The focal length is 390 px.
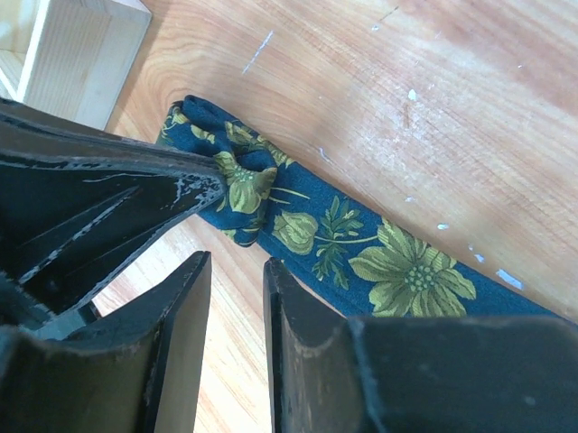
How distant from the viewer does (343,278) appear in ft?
0.495

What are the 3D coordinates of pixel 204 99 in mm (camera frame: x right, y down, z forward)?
(-40, -55, 179)

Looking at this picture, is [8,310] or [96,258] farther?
[96,258]

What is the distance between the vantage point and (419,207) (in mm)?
146

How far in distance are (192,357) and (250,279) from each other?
3.17 inches

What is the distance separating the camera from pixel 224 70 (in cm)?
18.1

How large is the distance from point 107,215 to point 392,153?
0.105m

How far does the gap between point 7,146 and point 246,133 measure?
0.096 meters

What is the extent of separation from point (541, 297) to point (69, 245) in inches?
6.07

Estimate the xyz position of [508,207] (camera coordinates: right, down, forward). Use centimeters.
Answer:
(7.0, -0.3, 13.2)

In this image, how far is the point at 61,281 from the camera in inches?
5.16

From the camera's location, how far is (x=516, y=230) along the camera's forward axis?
5.18 inches

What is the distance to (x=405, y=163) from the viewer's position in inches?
5.75

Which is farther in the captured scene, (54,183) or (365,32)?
(365,32)

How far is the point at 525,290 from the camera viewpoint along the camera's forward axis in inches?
5.23

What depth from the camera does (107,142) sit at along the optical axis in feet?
0.414

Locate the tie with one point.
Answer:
(405,271)

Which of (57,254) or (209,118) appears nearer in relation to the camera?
(57,254)
